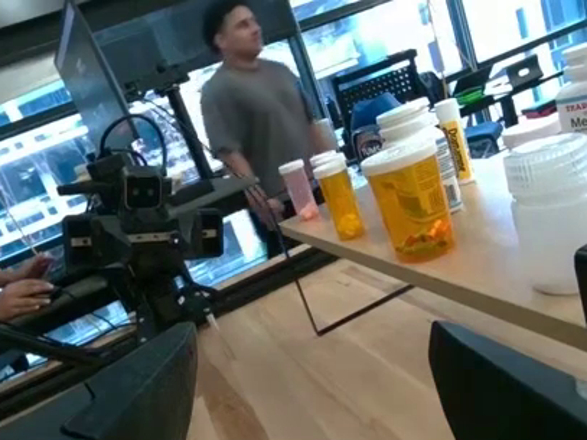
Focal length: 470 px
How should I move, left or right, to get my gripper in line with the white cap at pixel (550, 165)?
For the white cap at pixel (550, 165), it's right.
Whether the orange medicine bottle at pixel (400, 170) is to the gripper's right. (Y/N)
Y
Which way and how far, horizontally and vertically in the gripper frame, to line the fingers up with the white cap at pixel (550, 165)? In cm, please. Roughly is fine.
It's 10 centimetres to the right and 3 centimetres up in the gripper's frame.
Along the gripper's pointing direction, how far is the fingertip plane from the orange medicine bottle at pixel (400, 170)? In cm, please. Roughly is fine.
Around 18 centimetres to go.
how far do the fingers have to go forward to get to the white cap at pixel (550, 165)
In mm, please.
87 millimetres.
